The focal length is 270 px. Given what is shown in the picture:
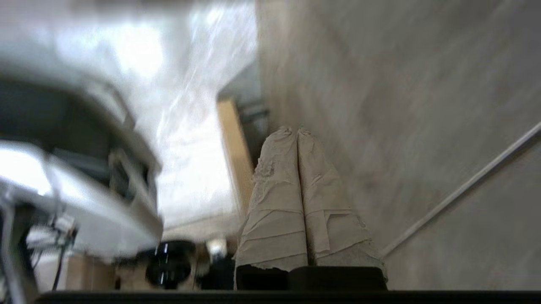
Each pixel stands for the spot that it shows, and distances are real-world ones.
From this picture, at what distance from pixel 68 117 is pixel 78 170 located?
4.90 inches

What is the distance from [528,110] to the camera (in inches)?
4.47

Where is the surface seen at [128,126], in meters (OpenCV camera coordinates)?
(-0.362, -0.070, 0.680)

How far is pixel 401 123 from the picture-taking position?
0.194 m

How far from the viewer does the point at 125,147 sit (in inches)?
27.04

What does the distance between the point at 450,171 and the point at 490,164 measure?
0.026m

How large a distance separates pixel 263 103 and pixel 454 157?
0.594 metres

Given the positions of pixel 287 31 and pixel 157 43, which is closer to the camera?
pixel 287 31

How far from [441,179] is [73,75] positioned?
0.671 m

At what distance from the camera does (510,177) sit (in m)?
0.127

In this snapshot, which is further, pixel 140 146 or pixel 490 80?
pixel 140 146

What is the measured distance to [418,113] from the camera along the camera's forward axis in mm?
176

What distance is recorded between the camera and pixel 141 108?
656 mm

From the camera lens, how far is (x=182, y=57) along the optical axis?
0.596 metres

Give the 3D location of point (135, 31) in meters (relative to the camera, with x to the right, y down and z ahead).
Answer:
(-0.272, -0.245, 0.537)

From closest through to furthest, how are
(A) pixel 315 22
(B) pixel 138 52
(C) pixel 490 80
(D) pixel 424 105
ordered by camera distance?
(C) pixel 490 80, (D) pixel 424 105, (A) pixel 315 22, (B) pixel 138 52

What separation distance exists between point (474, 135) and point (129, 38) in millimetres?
604

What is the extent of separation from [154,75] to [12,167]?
1.012ft

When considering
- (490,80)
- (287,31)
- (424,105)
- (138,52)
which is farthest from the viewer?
(138,52)

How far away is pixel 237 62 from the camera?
0.639 metres

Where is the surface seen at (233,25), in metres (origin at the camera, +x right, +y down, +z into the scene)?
(-0.084, -0.275, 0.578)

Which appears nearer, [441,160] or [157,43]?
[441,160]

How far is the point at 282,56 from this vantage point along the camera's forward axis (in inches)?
17.71
